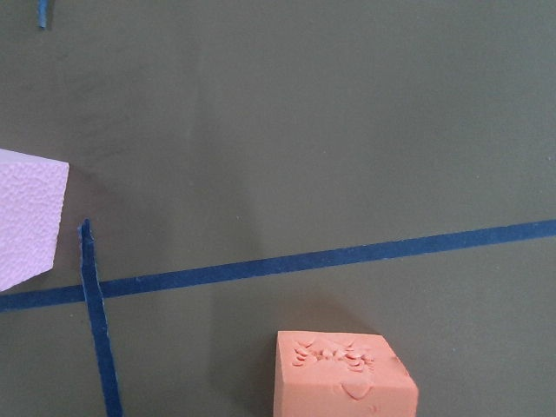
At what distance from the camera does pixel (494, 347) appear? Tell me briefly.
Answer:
It's about 9.6 inches away.
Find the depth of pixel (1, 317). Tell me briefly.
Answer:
The depth is 9.1 inches.
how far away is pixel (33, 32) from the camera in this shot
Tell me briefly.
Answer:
8.5 inches or so.
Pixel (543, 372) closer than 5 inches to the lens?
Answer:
no
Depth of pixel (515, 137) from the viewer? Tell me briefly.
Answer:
9.1 inches from the camera.
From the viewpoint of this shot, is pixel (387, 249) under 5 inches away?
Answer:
no
